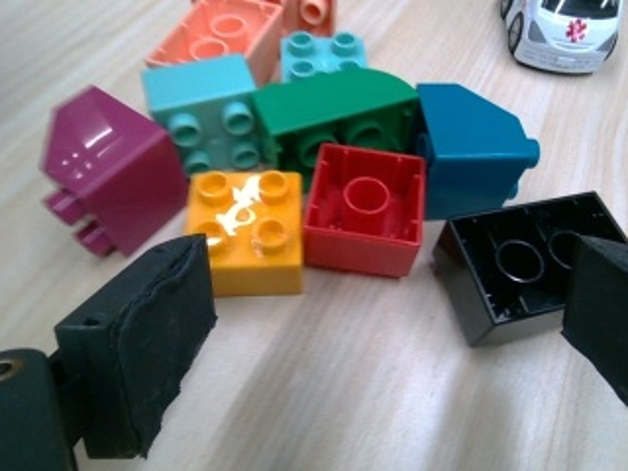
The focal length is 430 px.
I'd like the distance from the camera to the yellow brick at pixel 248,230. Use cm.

roughly 12.1 centimeters

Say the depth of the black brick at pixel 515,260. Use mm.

roughly 118 millimeters

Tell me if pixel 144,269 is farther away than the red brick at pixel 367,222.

no

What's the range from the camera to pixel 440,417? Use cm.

roughly 11.1 centimeters

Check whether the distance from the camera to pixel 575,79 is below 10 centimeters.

no

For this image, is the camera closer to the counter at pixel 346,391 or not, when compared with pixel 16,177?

yes

